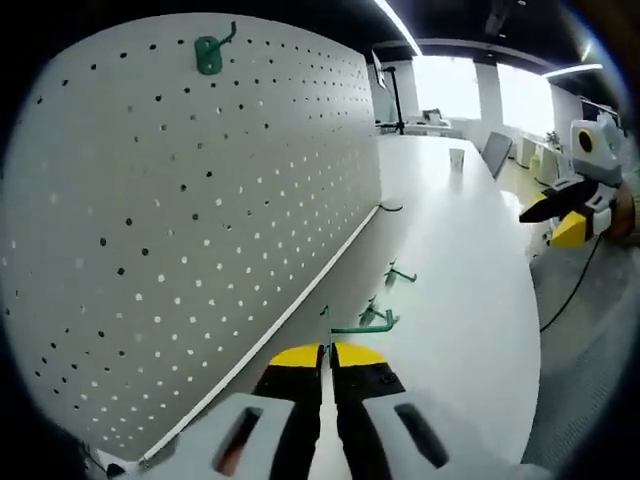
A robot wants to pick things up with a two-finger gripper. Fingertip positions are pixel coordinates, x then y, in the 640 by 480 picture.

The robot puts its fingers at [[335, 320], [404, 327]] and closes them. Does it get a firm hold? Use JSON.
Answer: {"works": false, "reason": "slips"}

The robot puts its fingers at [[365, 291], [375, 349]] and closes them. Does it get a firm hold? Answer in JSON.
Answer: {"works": true}

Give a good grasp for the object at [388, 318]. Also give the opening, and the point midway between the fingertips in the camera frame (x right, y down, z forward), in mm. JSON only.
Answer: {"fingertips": [[355, 304], [387, 349]], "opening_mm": 79, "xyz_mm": [56, 97, 238]}

